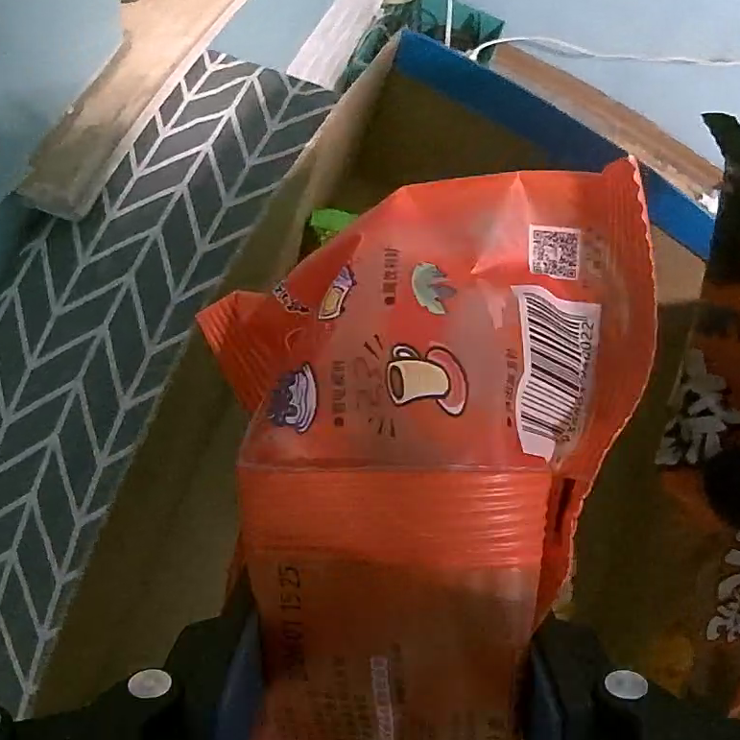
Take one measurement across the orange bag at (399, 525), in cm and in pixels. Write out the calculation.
True span: about 5.5 cm
Edge pixels: (239, 523), (574, 529)
Span in pixels = sqrt((574 - 239)^2 + (529 - 523)^2) = 335 px
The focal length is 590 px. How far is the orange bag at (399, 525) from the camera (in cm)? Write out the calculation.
Depth = focal length * true span / span in pixels = 590 * 5.5 / 335 = 9.7 cm
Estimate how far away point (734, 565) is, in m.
0.121
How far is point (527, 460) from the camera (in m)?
0.089
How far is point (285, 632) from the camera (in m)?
0.095
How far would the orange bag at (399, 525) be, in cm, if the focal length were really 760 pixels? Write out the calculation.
Depth = focal length * true span / span in pixels = 760 * 5.5 / 335 = 12.5 cm
